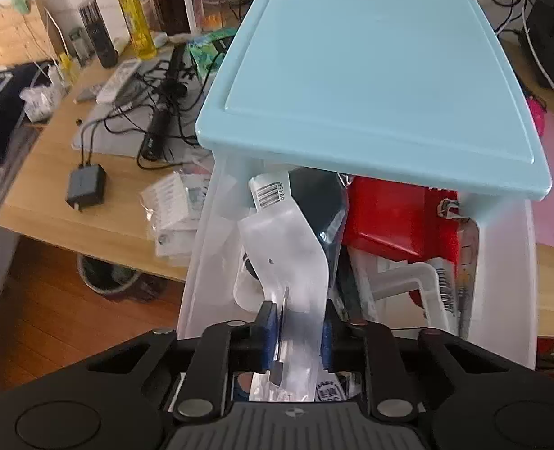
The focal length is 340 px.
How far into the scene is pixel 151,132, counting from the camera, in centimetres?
Around 44.1 cm.
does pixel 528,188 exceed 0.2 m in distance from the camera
No.
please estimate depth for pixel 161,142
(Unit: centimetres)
Around 44.8 cm.
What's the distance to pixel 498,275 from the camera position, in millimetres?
Around 137 mm.
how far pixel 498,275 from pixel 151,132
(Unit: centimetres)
Around 44.5 cm.
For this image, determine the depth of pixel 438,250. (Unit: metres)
Around 0.175 m.
